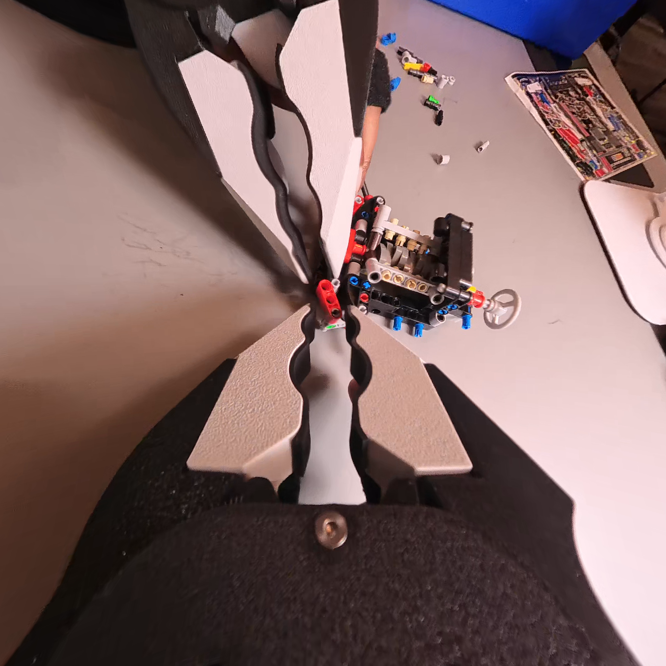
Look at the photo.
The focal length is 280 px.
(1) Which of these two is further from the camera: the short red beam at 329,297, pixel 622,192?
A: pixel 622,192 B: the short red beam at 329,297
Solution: A
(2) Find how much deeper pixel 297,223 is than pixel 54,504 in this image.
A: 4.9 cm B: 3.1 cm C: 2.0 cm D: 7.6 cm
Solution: D
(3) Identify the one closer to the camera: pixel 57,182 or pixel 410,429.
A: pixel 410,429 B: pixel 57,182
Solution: A
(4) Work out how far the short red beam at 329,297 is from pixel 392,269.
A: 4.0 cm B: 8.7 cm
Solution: A
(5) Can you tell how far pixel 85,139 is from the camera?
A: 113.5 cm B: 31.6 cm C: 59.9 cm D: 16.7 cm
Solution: D
